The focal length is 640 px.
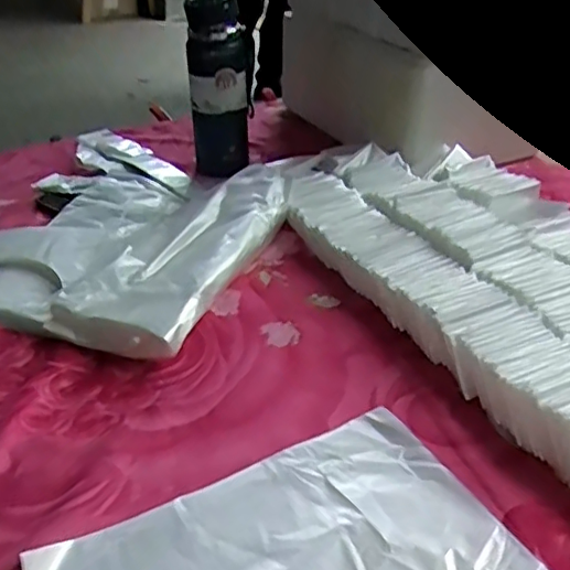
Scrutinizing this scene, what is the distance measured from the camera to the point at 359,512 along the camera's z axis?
465 millimetres

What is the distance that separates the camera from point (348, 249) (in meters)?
0.697

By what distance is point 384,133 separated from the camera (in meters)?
0.887

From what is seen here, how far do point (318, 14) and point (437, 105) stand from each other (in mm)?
267

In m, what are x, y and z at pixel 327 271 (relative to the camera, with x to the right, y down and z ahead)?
(0.050, -0.015, 0.739)

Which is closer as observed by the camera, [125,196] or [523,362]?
[523,362]

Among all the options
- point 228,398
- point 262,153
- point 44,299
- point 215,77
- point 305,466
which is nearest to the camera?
point 305,466

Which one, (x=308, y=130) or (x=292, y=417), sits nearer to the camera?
(x=292, y=417)

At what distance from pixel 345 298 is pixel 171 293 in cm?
19.1

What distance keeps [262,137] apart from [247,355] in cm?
50.2

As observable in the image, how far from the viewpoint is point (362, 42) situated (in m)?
0.901

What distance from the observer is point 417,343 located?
62.4 centimetres

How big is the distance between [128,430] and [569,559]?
34.7 centimetres

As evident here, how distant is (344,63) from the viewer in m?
0.941

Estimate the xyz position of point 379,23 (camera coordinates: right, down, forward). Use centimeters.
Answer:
(13.2, -36.3, 90.5)

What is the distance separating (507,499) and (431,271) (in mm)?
251

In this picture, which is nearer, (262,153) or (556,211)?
(556,211)

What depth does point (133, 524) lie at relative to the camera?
1.493 feet

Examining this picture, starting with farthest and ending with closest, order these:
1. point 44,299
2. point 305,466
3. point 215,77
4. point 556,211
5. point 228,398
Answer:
point 215,77
point 556,211
point 44,299
point 228,398
point 305,466

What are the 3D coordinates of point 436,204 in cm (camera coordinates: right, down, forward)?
(17.5, -9.3, 74.7)

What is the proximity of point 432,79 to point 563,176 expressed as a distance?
0.819ft

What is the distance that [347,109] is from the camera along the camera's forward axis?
957 millimetres

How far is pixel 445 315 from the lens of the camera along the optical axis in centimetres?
59.3
